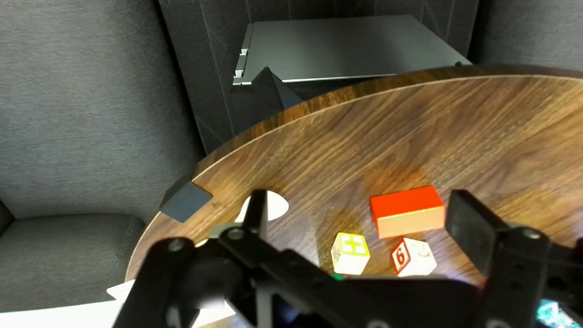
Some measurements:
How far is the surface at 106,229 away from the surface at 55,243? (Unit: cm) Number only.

16.6

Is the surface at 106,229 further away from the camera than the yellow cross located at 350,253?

yes

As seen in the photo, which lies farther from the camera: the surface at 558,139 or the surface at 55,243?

surface at 55,243

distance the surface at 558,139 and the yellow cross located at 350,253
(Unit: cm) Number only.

20.9

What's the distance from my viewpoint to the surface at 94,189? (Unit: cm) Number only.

113.5

